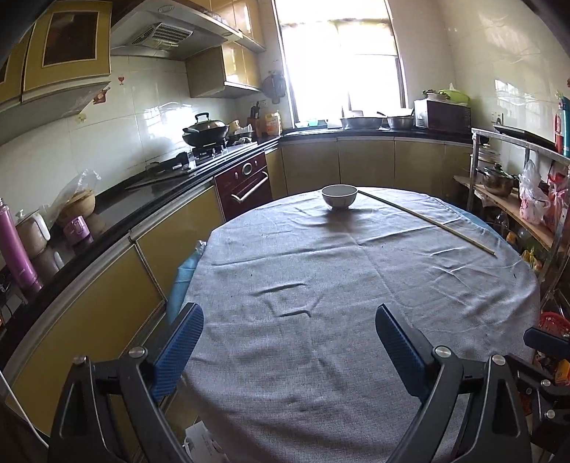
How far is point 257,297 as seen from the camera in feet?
1.327

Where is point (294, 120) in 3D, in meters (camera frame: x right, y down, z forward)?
(0.092, -1.114, 2.070)

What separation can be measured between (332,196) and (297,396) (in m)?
0.544

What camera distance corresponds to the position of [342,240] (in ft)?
1.760

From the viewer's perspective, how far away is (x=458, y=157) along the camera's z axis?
4.185 feet

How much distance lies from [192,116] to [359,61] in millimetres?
1631

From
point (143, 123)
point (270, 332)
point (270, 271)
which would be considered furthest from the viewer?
point (143, 123)

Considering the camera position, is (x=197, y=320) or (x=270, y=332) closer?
(x=197, y=320)

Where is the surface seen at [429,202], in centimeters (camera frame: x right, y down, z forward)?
(50.0, -10.7, 66.6)

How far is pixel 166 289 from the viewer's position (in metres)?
0.579

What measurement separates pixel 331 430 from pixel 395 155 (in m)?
1.675

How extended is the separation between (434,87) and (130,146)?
2485mm

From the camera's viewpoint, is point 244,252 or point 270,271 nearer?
point 270,271

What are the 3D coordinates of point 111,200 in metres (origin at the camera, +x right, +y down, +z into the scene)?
(-0.740, -0.143, 0.754)

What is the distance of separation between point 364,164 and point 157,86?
1541mm

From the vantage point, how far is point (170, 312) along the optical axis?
0.384m

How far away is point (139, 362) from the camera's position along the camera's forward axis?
59mm

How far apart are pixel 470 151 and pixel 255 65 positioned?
202.5cm

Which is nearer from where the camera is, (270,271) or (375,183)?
(270,271)

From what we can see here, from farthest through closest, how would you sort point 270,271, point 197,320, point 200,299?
point 270,271, point 200,299, point 197,320

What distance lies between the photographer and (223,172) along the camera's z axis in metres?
0.887

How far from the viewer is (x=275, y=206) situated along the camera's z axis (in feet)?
2.606

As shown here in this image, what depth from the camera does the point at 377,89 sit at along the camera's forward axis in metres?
1.763
